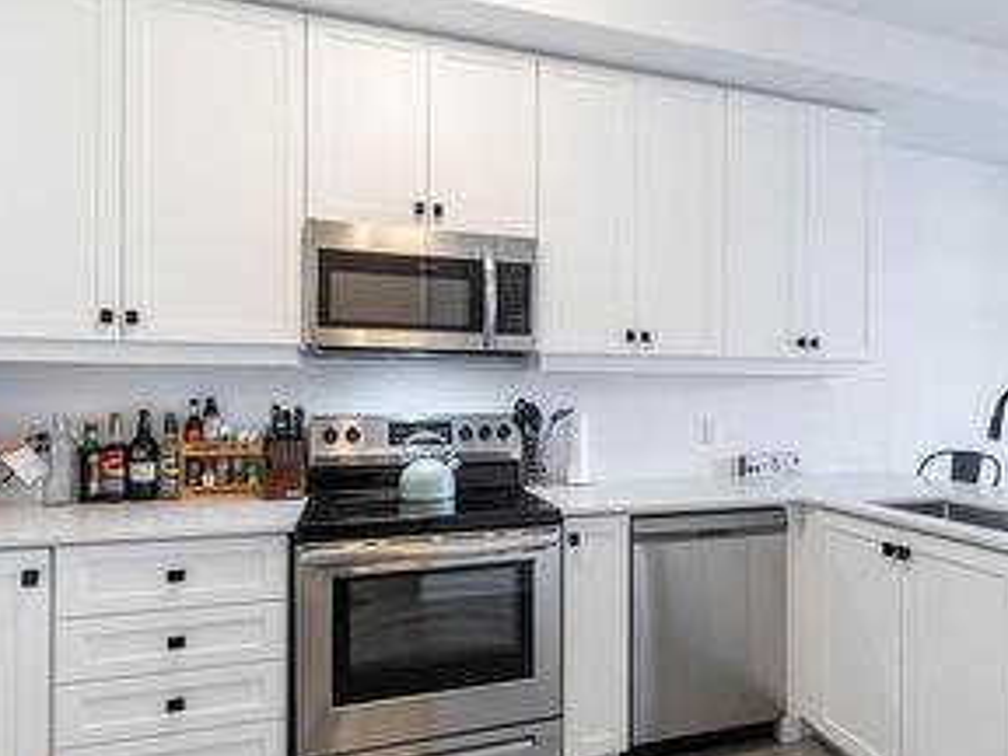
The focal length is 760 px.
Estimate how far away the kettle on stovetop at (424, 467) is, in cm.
253.9
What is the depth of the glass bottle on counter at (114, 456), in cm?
240.8
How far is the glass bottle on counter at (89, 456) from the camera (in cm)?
239.5
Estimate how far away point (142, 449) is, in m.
2.436
